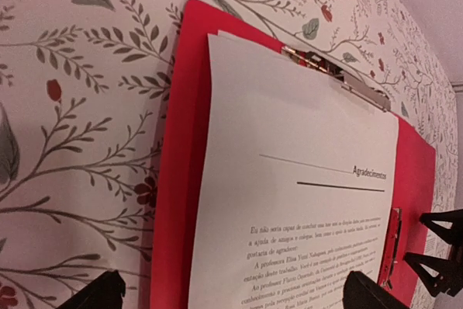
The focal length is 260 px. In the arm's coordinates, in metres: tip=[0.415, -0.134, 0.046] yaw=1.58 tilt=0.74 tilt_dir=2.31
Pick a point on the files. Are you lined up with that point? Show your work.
Files: pixel (296, 206)
Going straight down, the gripper lands at: (192, 261)
Offset right in the picture: about 0.071 m
Offset up in the picture: about 0.020 m
Picture right, in the arm's axes = (cos(yaw), sin(yaw)) = (cos(1.58), sin(1.58)) = (-0.009, 1.000)
Picture up, in the arm's axes = (-sin(yaw), cos(yaw)) = (-1.000, -0.009)
Move = offset right * picture right + offset up * picture up = 0.071 * (-0.009, 1.000) + 0.020 * (-1.000, -0.009) = (-0.021, 0.071) m
New position = tip + move = (0.415, -0.134) + (-0.021, 0.071) = (0.394, -0.063) m
Length of the move = sqrt((-0.021)^2 + 0.071^2) = 0.074 m
Lined up (within 0.02 m)? 0.074 >= 0.02, so no
